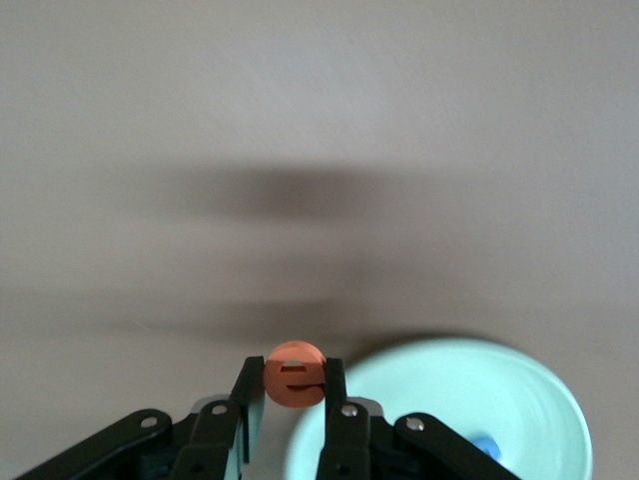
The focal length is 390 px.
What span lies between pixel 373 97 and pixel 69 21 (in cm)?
16.7

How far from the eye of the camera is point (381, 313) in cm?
24.6

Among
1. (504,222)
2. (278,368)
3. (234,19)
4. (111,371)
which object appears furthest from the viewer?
(111,371)

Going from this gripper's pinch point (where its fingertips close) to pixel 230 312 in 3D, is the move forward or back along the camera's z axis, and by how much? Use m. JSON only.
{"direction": "forward", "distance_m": 0.081}

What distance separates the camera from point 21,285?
0.239m

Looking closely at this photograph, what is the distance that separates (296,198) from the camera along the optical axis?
0.747 feet

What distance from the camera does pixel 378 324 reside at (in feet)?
0.812

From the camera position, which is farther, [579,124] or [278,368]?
[579,124]

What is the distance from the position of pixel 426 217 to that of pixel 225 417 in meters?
0.163

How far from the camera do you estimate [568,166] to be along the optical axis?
22.5 centimetres

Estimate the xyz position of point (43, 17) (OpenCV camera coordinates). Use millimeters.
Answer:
(-147, -118, 202)

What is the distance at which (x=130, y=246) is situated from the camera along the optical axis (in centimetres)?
23.3

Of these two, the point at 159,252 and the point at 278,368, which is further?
the point at 159,252

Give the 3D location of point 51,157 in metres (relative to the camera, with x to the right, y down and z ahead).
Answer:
(-0.156, -0.048, 0.220)

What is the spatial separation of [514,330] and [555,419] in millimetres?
65

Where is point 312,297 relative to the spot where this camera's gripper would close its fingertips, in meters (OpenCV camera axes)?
(0.004, -0.025, 0.079)

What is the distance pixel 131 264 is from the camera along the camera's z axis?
236mm

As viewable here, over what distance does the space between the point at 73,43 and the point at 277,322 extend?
0.194m

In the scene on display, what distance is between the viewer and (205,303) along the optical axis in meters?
0.243

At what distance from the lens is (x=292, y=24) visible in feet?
0.672

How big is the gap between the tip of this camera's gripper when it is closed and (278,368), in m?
0.021

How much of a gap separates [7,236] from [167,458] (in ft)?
0.669

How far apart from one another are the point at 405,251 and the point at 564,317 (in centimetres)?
11.5

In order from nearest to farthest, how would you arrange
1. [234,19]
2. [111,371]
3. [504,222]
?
[234,19] < [504,222] < [111,371]

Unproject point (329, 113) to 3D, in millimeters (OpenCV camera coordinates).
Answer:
(4, -72, 216)

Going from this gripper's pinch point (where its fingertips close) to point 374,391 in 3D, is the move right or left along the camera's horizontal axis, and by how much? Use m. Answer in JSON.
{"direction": "right", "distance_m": 0.045}
